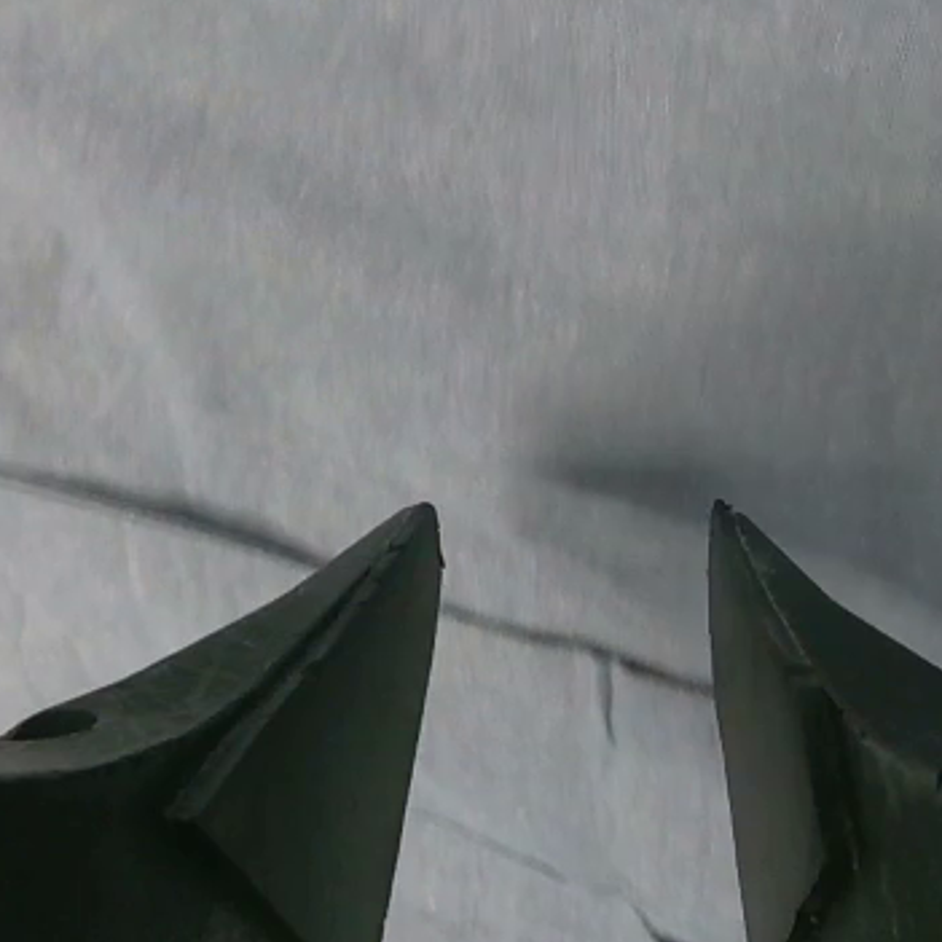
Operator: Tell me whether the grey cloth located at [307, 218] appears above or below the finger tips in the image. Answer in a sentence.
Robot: In the image, the grey cloth located at [307, 218] is above the finger tips.
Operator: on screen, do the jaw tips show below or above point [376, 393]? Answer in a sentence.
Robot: In the picture, the jaw tips are below point [376, 393].
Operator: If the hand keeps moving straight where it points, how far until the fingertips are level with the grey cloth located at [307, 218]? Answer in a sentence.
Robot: The grey cloth located at [307, 218] is 45 mm ahead.
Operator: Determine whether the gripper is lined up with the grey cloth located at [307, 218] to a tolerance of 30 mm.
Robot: No
